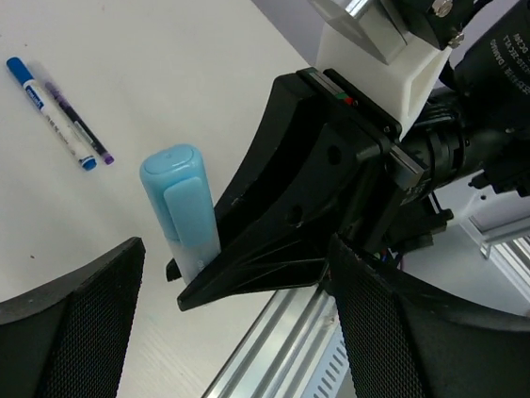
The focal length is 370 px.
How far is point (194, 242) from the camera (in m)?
0.161
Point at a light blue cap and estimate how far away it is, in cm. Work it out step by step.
Position in the image: (172, 174)
Endpoints: (153, 208), (208, 187)
Span in pixels = sqrt((208 - 153)^2 + (208 - 187)^2) = 59 px
True span: about 2.2 cm
Depth = focal length * true span / span in pixels = 370 * 2.2 / 59 = 13.8 cm
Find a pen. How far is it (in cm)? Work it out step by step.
Position in the image: (66, 134)
Endpoints: (11, 58), (91, 168)
Span in pixels = sqrt((91 - 11)^2 + (168 - 58)^2) = 136 px
True span: about 14.5 cm
Depth = focal length * true span / span in pixels = 370 * 14.5 / 136 = 39.4 cm
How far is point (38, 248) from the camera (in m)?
0.337
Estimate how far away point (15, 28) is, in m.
0.414
